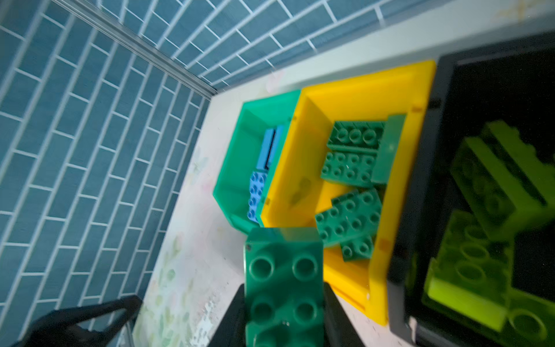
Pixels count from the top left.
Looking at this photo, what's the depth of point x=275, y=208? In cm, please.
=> 20.5 cm
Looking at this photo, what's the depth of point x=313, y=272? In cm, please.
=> 7.5 cm
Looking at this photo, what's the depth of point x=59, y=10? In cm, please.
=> 44.7 cm
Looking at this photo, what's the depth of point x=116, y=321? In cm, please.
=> 20.0 cm
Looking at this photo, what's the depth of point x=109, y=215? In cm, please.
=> 54.6 cm
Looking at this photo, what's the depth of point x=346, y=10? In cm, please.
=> 29.6 cm
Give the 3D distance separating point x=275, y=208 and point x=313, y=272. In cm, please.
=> 13.2 cm
